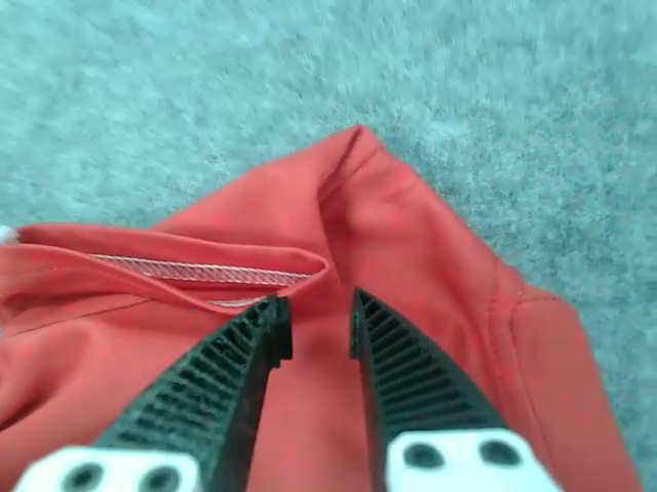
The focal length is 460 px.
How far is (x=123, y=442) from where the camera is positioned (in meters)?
0.081

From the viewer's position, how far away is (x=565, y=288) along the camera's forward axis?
5.99 inches

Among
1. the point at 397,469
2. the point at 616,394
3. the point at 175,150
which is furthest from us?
the point at 175,150

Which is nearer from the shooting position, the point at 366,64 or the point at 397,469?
the point at 397,469

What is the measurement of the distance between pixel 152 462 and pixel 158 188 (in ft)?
0.394

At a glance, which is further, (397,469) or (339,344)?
(339,344)

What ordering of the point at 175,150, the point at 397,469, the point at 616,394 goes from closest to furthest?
1. the point at 397,469
2. the point at 616,394
3. the point at 175,150

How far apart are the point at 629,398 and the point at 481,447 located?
0.094 meters

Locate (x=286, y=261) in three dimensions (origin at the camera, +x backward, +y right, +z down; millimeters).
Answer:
(-144, -11, 7)

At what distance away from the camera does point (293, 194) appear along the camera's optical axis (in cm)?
14.7

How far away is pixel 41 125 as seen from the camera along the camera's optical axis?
188 millimetres

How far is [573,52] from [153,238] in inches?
6.19

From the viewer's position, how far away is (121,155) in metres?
0.181

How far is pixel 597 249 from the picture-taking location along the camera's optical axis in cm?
15.3

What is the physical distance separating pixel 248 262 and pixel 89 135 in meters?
0.092

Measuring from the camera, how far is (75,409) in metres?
0.142

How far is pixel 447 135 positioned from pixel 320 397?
10.0cm

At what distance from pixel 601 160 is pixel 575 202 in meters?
0.017

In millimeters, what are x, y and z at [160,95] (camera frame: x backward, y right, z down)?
(-184, -63, -57)

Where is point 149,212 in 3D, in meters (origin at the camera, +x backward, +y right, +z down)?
(-0.175, -0.065, -0.010)

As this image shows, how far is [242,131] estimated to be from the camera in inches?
6.94

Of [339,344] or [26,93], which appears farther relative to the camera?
[26,93]

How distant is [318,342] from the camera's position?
0.149 meters
